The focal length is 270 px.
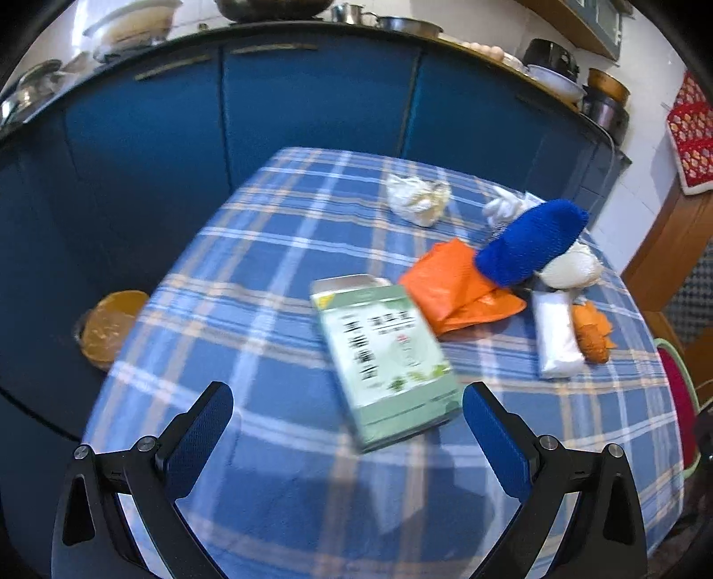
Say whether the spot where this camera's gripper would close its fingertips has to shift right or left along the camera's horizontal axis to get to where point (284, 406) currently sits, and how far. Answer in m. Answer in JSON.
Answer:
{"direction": "left", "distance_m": 0.035}

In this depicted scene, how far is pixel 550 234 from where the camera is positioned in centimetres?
14.7

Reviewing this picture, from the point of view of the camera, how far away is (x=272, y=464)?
11.7cm

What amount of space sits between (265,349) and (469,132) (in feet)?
2.23

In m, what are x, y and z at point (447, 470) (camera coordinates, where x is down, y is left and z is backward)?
(0.088, -0.051, -0.120)

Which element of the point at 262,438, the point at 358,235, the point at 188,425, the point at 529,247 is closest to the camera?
the point at 188,425

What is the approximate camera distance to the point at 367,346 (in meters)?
0.14

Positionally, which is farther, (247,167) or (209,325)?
(247,167)

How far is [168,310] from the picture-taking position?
17.1 cm

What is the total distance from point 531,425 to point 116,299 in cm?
86.3

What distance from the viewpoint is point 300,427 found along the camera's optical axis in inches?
5.20

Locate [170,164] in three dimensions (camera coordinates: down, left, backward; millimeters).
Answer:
(-286, 368, -421)

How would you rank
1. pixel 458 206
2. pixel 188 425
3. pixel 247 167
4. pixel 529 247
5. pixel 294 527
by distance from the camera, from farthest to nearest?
pixel 247 167 → pixel 458 206 → pixel 529 247 → pixel 294 527 → pixel 188 425

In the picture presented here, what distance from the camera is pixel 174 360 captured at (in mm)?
147

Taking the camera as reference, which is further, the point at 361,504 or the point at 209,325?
the point at 209,325

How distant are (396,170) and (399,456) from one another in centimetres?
36.0

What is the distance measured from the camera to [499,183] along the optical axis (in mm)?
676

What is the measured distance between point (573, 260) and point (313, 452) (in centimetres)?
20.9

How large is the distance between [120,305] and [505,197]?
33.57 inches

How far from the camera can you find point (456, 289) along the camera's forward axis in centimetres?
17.1

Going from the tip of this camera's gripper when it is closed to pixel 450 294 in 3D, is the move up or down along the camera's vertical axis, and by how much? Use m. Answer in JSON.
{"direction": "up", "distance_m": 0.041}

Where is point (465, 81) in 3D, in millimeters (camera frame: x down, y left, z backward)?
(-499, -258, -423)

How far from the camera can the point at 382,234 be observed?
0.808 ft

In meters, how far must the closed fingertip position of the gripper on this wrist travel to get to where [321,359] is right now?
0.03

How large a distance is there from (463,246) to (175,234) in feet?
2.06

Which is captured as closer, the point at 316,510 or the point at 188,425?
the point at 188,425

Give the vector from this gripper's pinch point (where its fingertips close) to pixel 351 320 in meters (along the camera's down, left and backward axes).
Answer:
(-0.026, -0.001, -0.017)
